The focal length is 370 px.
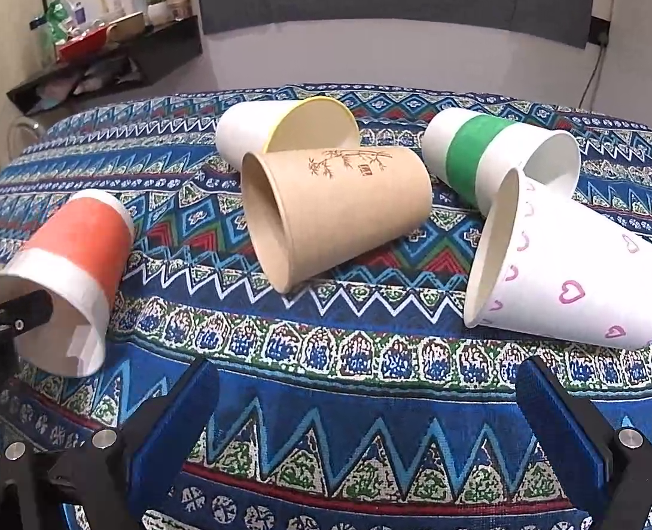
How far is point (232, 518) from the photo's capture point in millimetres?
114

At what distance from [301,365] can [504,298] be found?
91 mm

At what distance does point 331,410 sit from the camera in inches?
5.70

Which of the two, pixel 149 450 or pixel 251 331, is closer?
pixel 149 450

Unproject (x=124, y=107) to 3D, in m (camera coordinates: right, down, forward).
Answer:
(-0.299, -0.225, 0.443)

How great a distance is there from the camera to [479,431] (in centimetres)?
13.1

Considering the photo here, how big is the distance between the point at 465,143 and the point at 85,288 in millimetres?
216

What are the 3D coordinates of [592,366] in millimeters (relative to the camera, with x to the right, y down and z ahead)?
(129, 52, 141)

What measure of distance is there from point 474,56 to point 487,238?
36.97 inches

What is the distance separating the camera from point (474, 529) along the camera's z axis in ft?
0.335

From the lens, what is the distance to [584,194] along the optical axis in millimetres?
240

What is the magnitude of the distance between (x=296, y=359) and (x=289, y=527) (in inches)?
2.98

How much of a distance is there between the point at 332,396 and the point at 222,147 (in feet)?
0.624

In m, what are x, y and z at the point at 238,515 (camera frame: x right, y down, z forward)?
(-0.036, 0.095, 0.115)

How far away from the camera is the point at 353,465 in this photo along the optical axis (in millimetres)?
127

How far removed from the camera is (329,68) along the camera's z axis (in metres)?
0.966

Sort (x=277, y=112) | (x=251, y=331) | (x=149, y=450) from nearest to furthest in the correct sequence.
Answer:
1. (x=149, y=450)
2. (x=251, y=331)
3. (x=277, y=112)

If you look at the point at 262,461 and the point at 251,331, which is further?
the point at 251,331

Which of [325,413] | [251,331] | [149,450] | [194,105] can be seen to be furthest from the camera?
[194,105]

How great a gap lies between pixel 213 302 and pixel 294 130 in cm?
10.6

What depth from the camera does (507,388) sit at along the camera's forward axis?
0.142m

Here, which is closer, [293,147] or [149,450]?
[149,450]

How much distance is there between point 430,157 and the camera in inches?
9.11
